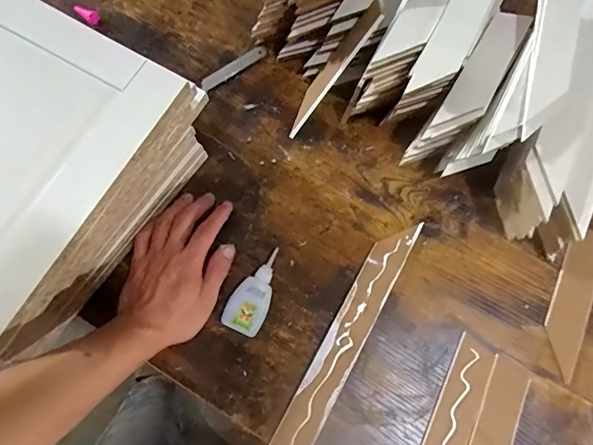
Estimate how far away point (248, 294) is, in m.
0.46
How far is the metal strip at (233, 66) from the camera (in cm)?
55.3
